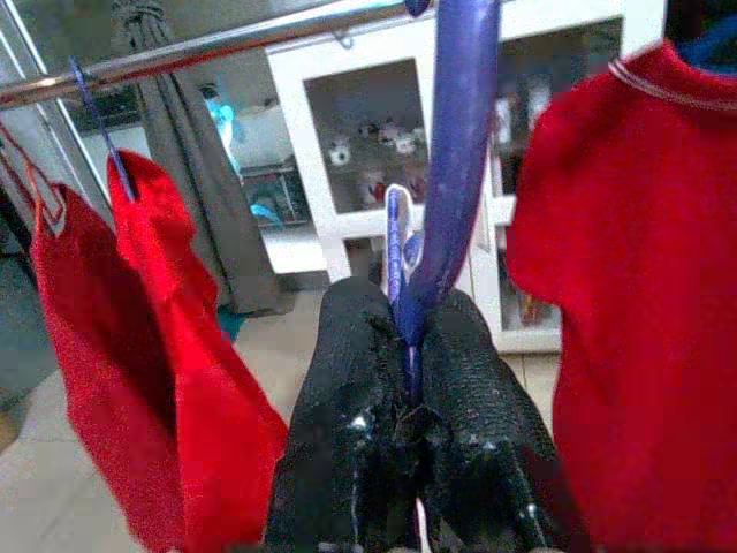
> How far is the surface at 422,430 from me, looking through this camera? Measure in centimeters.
The surface at 422,430 sits about 6.3 cm away.
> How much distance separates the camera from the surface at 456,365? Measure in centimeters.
Estimated at 6.6 cm.
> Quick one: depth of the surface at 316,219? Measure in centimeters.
104.8 cm, roughly.
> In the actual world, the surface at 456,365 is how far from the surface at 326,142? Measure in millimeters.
Roughly 960 mm in a straight line.
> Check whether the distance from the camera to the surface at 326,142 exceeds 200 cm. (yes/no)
No.
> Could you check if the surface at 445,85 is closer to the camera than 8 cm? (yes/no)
Yes.
